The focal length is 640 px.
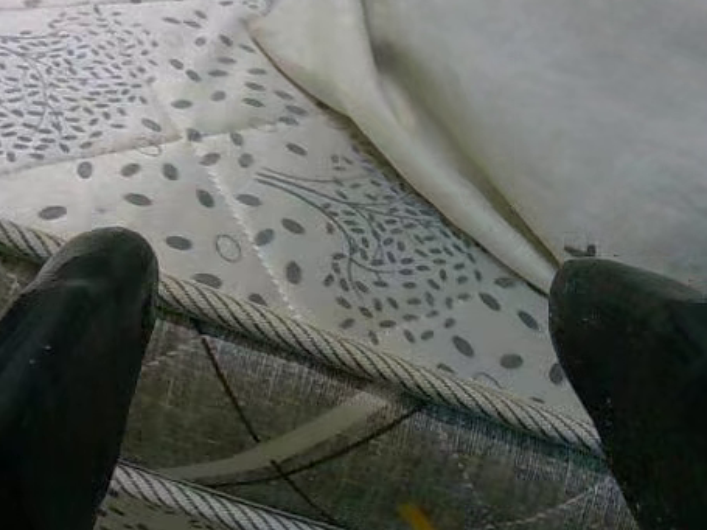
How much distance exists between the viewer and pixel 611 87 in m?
0.205

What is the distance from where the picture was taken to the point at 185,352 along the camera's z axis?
20.1cm

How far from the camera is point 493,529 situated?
22.2cm

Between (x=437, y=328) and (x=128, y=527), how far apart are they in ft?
0.513

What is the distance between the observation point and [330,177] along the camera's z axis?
0.256 m

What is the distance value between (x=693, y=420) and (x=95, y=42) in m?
0.278

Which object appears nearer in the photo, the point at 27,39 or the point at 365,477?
the point at 365,477

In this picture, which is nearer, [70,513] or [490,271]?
[70,513]

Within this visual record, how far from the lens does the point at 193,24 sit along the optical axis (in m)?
0.301

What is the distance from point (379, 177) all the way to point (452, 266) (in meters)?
0.050

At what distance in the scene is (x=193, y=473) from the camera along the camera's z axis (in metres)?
0.221

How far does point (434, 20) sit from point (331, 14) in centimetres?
5.6

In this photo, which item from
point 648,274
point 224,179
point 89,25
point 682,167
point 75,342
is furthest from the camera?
point 89,25

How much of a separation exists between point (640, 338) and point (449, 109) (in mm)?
187

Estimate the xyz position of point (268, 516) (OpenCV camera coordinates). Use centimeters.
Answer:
(-3.1, 9.0, 22.9)

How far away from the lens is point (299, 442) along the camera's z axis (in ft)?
0.688

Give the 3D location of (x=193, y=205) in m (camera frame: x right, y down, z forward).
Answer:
(-0.058, -0.021, 0.225)

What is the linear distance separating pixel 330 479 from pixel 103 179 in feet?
0.433

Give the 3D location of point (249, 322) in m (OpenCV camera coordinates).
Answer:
(-0.033, 0.018, 0.200)

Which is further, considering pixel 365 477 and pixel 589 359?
pixel 365 477

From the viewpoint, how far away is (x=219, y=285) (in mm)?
208

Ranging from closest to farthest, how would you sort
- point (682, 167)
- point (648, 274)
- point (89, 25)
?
point (648, 274) < point (682, 167) < point (89, 25)

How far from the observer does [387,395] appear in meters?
0.205
